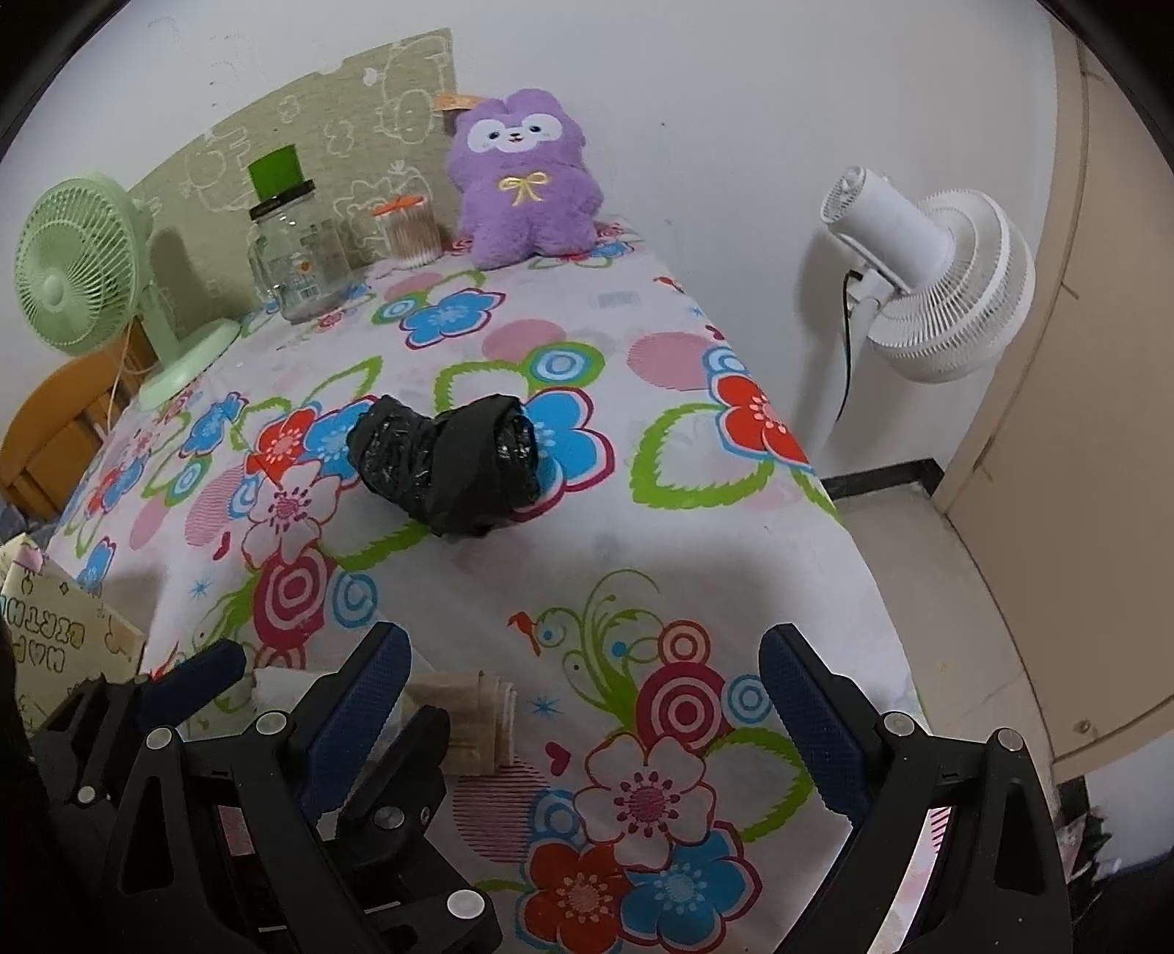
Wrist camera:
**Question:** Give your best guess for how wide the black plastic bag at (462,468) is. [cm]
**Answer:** Around 4.6 centimetres, I'd say.

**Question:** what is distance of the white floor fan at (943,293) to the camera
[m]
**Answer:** Looks like 0.348 metres.

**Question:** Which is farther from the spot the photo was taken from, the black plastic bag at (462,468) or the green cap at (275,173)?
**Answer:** My answer is the green cap.

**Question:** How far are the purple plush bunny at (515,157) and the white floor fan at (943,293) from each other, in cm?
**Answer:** Best guess: 47.7 centimetres.

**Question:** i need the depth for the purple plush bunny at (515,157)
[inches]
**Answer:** Its depth is about 12.6 inches.

